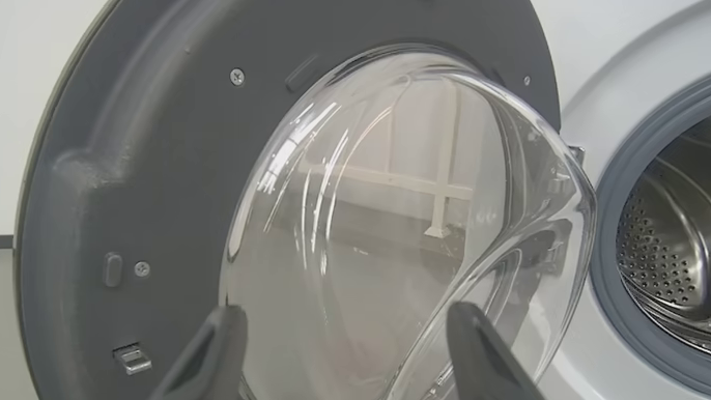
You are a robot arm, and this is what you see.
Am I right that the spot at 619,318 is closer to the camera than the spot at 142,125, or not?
no
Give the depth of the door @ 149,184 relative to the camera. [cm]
Around 24.0 cm.
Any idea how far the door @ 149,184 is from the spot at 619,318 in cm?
My estimate is 53.5 cm.
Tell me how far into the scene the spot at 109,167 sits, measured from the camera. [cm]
Depth: 23.0 cm.
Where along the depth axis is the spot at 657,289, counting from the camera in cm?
That's 88.0 cm.
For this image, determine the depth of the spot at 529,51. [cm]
About 43.8 cm.
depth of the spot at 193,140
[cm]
Roughly 25.3 cm.
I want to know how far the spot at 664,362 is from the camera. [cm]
The spot at 664,362 sits about 54.8 cm away.
